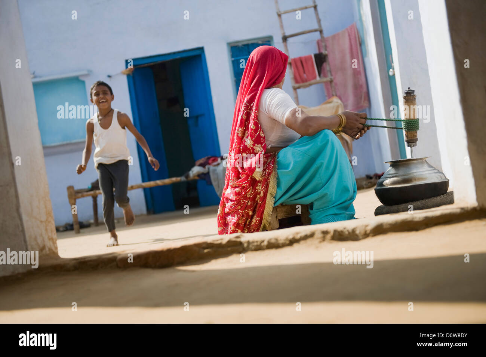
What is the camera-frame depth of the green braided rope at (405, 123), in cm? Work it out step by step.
Opposite edges: (365, 123), (419, 125)
Physical span across the line of sight ≈ 36.3 cm
Span in the image = √((419 − 365)² + (125 − 123)²) = 54 px
Focal length ≈ 460 px
Depth = focal length × physical span / span in the image = 460 × 36.3 / 54 = 309.2 cm
